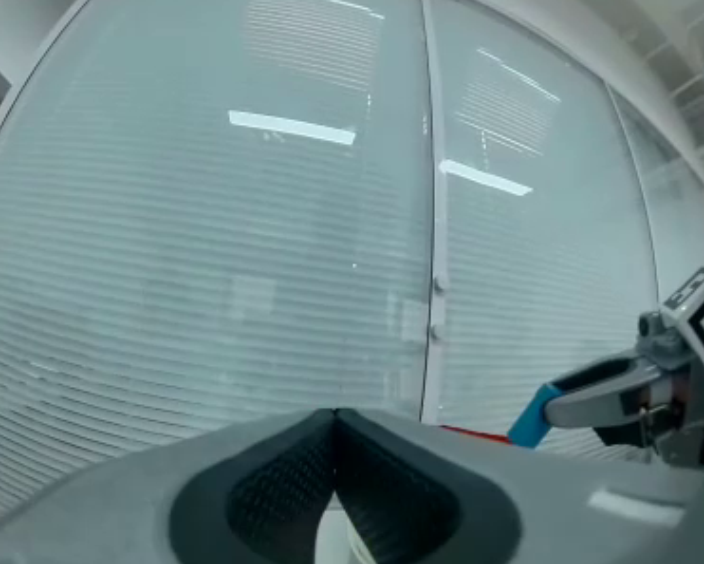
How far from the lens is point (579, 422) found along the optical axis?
188 mm

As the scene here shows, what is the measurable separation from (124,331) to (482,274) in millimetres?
712

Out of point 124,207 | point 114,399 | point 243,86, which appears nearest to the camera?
point 114,399

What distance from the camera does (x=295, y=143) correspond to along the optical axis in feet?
1.751

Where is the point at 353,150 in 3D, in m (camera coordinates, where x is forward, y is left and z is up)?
(0.565, -0.005, 0.274)

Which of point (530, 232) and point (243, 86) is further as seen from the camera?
point (530, 232)

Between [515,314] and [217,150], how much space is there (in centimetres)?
72.6

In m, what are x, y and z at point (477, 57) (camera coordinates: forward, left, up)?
(0.739, -0.410, 0.718)

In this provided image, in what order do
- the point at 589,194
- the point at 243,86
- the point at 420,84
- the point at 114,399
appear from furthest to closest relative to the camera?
1. the point at 589,194
2. the point at 420,84
3. the point at 243,86
4. the point at 114,399

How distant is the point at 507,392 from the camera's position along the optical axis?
57.9cm

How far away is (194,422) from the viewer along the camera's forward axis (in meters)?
0.417

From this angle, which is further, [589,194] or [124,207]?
[589,194]

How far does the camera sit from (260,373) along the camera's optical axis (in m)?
0.459

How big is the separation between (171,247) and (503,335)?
2.275 feet

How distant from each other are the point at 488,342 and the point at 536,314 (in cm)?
16.7

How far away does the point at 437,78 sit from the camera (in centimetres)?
66.0

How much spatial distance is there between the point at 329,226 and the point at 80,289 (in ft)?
1.562

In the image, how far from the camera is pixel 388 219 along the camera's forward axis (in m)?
0.562

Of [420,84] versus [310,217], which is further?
[420,84]

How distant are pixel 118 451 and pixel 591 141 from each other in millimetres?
1628

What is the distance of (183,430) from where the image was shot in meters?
0.410

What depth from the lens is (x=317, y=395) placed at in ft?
1.568

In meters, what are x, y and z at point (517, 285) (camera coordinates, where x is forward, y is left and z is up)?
(0.625, -0.388, -0.010)
